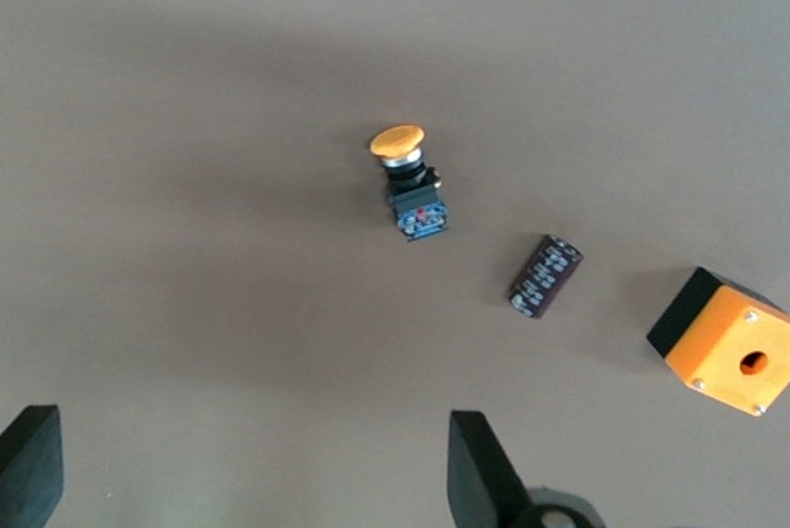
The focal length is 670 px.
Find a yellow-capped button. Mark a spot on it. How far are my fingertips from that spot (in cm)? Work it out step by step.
Where the fingertips would meet: pixel (261, 427), depth ≈ 16.4 cm
Yellow-capped button: pixel (394, 143), depth ≈ 46.7 cm
Ahead = object depth − fingertip depth = 46.7 − 16.4 = 30.3 cm
Right of the fingertips ≈ 7.3 cm
Down from the fingertips ≈ -8.9 cm
Straight-line distance = √(ahead² + right² + down²) = √(30.3² + 7.3² + (-8.9)²) = 32.4 cm
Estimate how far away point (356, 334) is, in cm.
55.2
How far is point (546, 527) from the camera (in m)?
0.10
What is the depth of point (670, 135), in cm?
49.2
